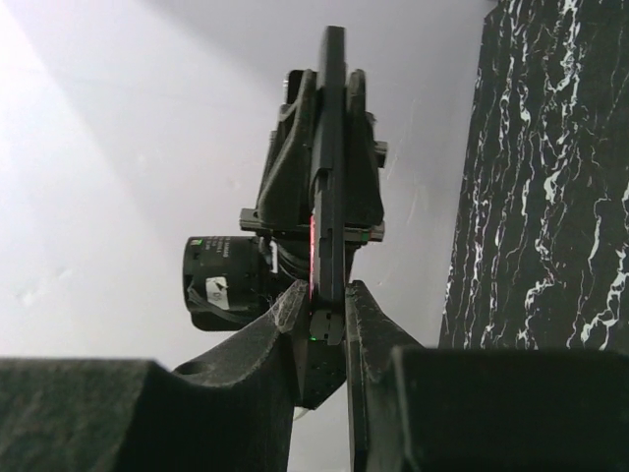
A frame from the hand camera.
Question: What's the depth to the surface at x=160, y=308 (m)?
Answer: 0.747

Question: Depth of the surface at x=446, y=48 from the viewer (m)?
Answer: 0.793

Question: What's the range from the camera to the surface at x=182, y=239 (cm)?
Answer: 74.4

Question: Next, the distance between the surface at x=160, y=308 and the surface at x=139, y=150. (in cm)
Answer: 26.6

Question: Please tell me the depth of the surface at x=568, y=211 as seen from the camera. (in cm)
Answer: 49.7

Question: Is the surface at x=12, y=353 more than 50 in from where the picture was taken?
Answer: no

